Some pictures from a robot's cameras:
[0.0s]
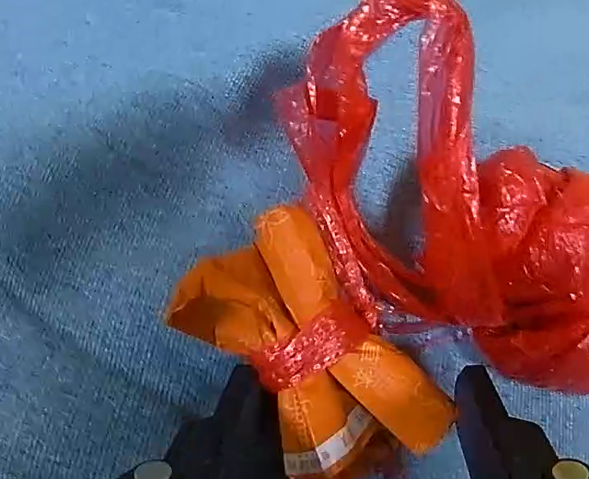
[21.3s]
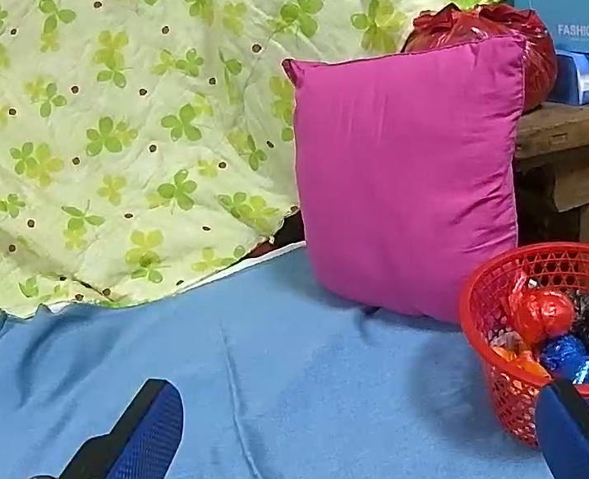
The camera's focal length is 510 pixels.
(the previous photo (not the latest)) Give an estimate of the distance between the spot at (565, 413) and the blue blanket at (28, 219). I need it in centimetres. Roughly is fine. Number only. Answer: 17
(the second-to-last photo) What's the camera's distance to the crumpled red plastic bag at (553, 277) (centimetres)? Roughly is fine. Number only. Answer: 11
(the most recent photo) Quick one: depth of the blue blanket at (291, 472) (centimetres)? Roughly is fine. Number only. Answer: 50
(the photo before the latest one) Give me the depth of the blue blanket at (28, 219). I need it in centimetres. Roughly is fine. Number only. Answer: 13
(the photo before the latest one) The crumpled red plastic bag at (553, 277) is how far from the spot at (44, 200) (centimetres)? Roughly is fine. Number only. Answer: 14
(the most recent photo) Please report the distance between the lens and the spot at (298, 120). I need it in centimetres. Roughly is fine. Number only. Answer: 73
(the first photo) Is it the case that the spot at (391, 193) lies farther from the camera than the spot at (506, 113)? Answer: no
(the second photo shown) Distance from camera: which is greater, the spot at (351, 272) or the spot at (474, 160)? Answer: spot at (351, 272)
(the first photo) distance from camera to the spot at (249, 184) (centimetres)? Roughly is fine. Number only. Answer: 15
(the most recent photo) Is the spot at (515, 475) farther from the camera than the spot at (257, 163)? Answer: no
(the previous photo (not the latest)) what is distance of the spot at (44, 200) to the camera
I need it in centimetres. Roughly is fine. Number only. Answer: 14
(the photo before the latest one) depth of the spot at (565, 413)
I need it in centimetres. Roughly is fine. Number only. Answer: 13
